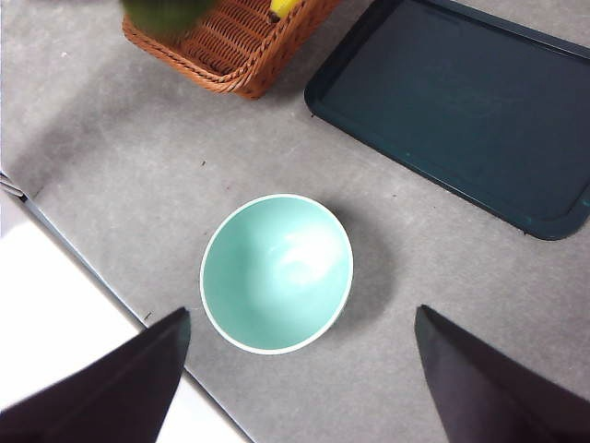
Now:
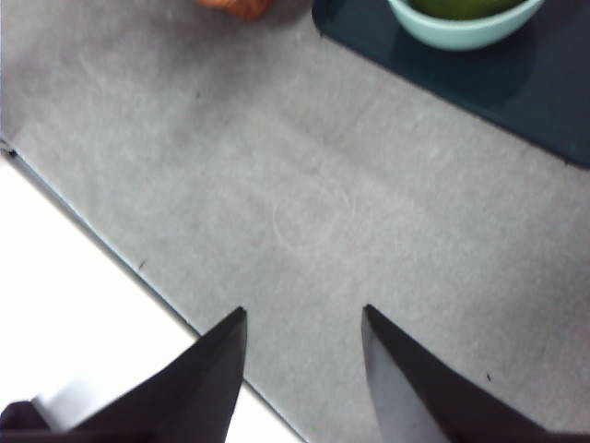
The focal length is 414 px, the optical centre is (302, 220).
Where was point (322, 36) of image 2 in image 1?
[313, 115]
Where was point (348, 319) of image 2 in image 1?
[333, 371]
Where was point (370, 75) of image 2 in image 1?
[354, 150]
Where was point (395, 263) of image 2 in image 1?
[375, 319]
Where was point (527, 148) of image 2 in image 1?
[491, 218]
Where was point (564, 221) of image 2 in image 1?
[523, 284]
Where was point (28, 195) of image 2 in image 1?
[46, 249]
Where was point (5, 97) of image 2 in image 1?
[30, 159]
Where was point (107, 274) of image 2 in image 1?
[115, 325]
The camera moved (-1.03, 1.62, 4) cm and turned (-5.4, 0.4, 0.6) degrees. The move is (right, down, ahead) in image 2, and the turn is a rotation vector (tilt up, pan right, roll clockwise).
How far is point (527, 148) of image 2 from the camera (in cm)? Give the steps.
In image 1: (491, 218)
Lens distortion: small
Corrected for the turn = (491, 218) rotated by (5.4, -0.4, -0.6) degrees = (488, 177)
Shift in x = 488 − 527 = -39 px
Pixels from centre = 488 − 302 = 186 px
Depth = (focal length × move right − pixels from centre × move ahead) ÷ shift = (414 × (-1.03) − 186 × 4) ÷ (-39) = (-426.42 − 744) ÷ (-39) = -1170.42 ÷ (-39) = 30.0 cm
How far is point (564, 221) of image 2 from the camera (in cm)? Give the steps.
In image 1: (523, 284)
Lens distortion: small
Corrected for the turn = (523, 284) rotated by (5.4, -0.4, -0.6) degrees = (518, 242)
Shift in x = 518 − 564 = -46 px
Pixels from centre = 518 − 302 = 216 px
Depth = (focal length × move right − pixels from centre × move ahead) ÷ shift = (414 × (-1.03) − 216 × 4) ÷ (-46) = (-426.42 − 864) ÷ (-46) = -1290.42 ÷ (-46) = 28.1 cm
